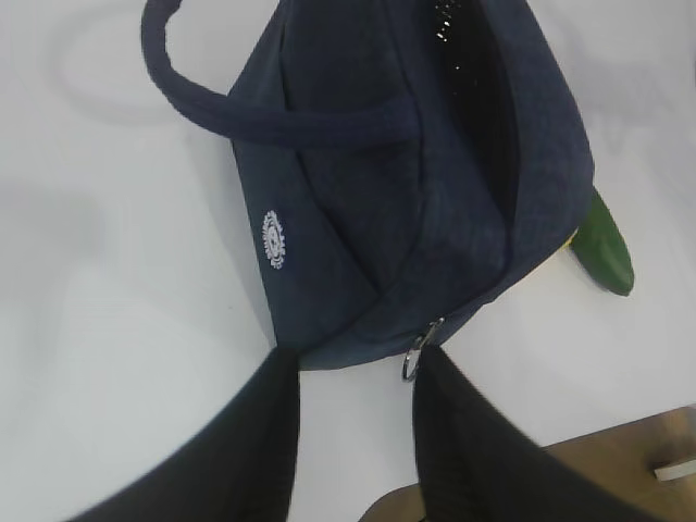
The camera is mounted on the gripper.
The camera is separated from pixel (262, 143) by 21.3 centimeters.
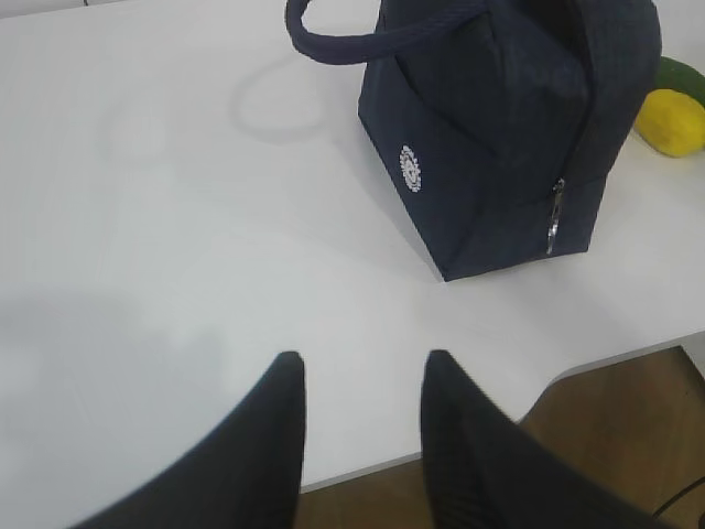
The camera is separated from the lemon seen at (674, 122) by 47.2 centimeters.
